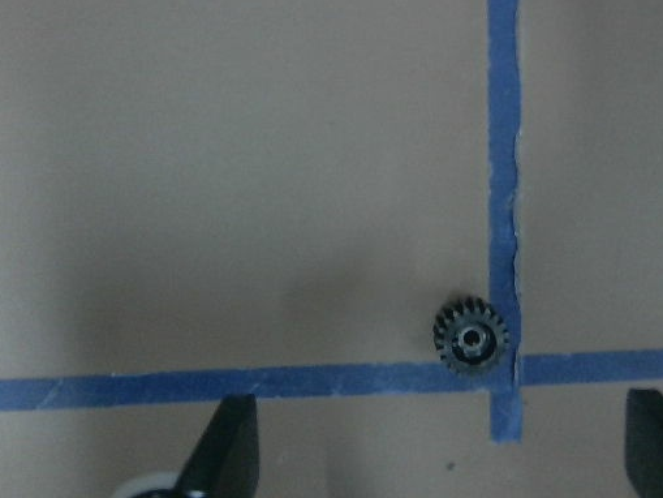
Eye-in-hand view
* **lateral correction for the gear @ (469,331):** Right.
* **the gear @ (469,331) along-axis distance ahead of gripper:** 2.4 centimetres.
